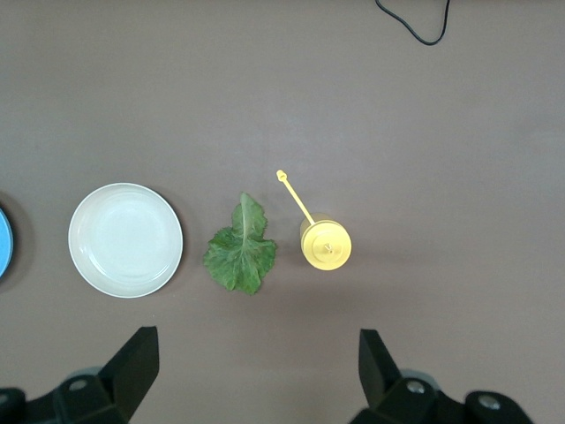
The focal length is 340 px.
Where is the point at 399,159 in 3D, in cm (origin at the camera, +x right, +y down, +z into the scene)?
(19.6, -9.2, 58.2)

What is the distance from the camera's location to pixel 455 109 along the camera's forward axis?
574 mm

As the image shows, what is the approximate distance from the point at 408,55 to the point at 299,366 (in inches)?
22.51

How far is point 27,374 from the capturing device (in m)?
0.63

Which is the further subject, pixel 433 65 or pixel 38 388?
pixel 38 388

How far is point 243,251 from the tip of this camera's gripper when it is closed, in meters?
0.42

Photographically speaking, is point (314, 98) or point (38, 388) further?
point (38, 388)

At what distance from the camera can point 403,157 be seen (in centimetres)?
58.2

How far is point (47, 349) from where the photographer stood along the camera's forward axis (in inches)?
24.49

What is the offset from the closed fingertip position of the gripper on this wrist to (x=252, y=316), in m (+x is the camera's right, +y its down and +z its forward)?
(-0.047, 0.124, 0.445)

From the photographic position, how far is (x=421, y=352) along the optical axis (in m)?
0.61

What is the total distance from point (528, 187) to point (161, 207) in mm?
631

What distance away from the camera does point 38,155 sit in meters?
0.60

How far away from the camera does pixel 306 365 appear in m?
0.61

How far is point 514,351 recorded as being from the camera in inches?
23.72

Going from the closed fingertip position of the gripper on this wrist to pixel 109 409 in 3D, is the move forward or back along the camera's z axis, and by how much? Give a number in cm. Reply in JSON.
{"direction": "back", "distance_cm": 7.3}

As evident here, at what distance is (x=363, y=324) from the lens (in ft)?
1.99

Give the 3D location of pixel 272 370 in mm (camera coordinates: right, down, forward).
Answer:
(-22, 284, 616)

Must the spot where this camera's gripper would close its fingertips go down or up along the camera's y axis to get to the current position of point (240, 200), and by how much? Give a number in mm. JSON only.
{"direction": "up", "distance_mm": 81}

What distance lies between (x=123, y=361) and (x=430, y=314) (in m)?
0.59

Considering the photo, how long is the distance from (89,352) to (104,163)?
1.137 ft

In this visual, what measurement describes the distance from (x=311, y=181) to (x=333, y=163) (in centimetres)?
4.8

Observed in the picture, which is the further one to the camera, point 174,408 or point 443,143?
point 174,408

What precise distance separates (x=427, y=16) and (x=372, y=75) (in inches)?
5.23

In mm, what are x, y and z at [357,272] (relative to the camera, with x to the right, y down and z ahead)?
(127, 103, 598)
